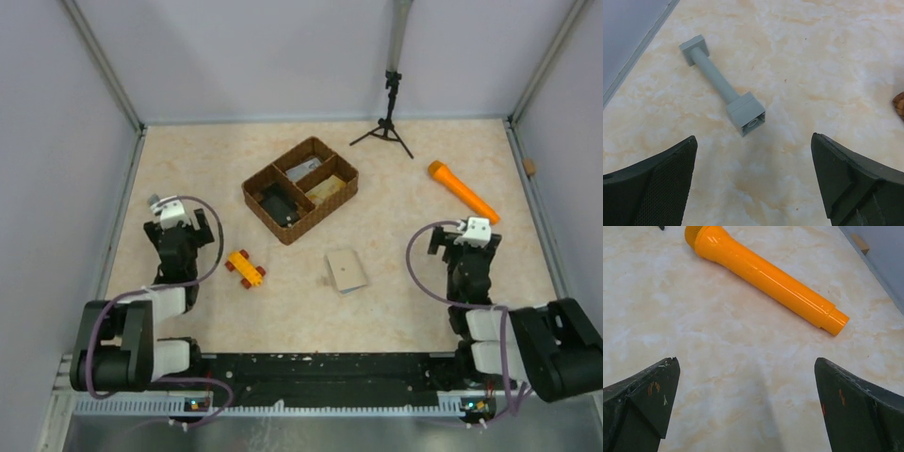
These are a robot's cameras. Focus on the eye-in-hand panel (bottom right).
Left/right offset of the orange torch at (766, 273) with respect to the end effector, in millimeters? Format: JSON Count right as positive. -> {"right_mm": 22}
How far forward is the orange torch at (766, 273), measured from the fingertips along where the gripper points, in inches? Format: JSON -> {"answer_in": 6}
